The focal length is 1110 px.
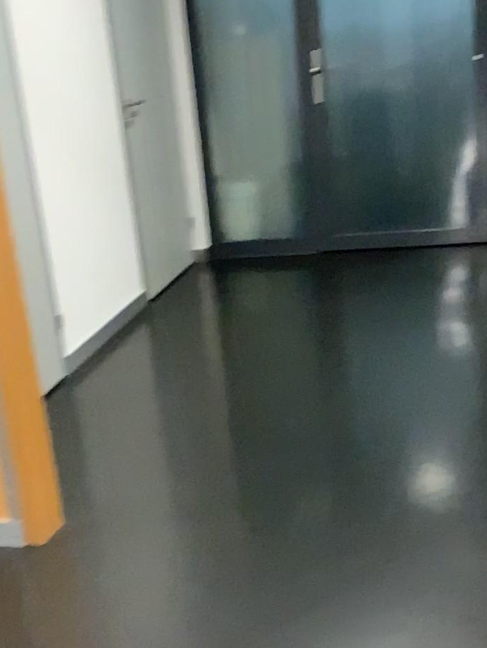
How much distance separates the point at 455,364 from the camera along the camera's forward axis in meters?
4.30

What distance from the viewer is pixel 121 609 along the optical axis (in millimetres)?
2774

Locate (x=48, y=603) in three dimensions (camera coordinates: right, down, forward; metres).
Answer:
(-0.51, 0.73, 2.85)

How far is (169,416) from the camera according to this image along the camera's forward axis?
409 centimetres

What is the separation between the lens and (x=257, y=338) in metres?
4.96

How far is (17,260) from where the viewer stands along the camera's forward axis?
304 centimetres

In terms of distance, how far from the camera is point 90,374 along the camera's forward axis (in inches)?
181

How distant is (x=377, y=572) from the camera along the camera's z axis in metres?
2.82

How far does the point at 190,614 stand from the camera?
8.90 feet

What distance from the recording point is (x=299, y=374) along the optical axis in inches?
173
